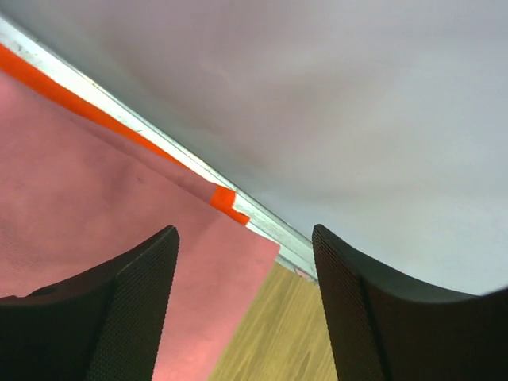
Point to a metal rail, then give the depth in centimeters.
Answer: (270, 230), 28.8 centimetres
